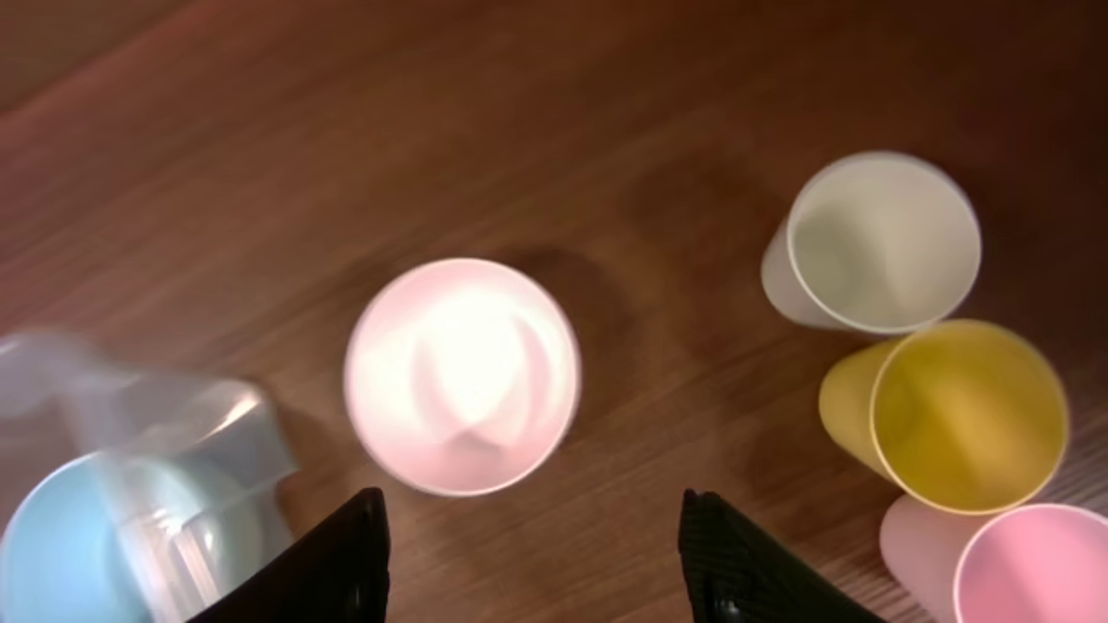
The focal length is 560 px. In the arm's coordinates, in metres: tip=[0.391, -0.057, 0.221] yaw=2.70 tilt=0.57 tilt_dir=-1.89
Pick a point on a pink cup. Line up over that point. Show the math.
Pink cup: pixel (1010, 568)
Going straight down, the gripper lands at: (580, 423)
Offset right in the picture ≈ 0.221 m
Offset up in the picture ≈ -0.069 m
Picture right, in the arm's axes = (cos(yaw), sin(yaw)) = (cos(2.70), sin(2.70)) = (-0.904, 0.427)
Picture up, in the arm's axes = (-sin(yaw), cos(yaw)) = (-0.427, -0.904)
Move = offset right × picture right + offset up × picture up = 0.221 × (-0.904, 0.427) + (-0.069) × (-0.427, -0.904) = (-0.170, 0.157) m
New position = tip + move = (0.391, -0.057) + (-0.170, 0.157) = (0.221, 0.100) m
Length of the move = √((-0.170)² + 0.157²) = 0.231 m
Already lined up (within 0.02 m)? 0.231 ≥ 0.02, so no
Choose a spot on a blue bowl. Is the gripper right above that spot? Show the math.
Blue bowl: pixel (66, 582)
Going straight down, the gripper lands at: (580, 423)
Offset right in the picture ≈ -0.268 m
Offset up in the picture ≈ -0.085 m
Picture right, in the arm's axes = (cos(yaw), sin(yaw)) = (cos(2.70), sin(2.70)) = (-0.904, 0.427)
Picture up, in the arm's axes = (-sin(yaw), cos(yaw)) = (-0.427, -0.904)
Move = offset right × picture right + offset up × picture up = -0.268 × (-0.904, 0.427) + (-0.085) × (-0.427, -0.904) = (0.279, -0.038) m
New position = tip + move = (0.391, -0.057) + (0.279, -0.038) = (0.670, -0.095) m
Length of the move = √(0.279² + (-0.038)²) = 0.282 m
Lined up (within 0.02 m)? 0.282 ≥ 0.02, so no
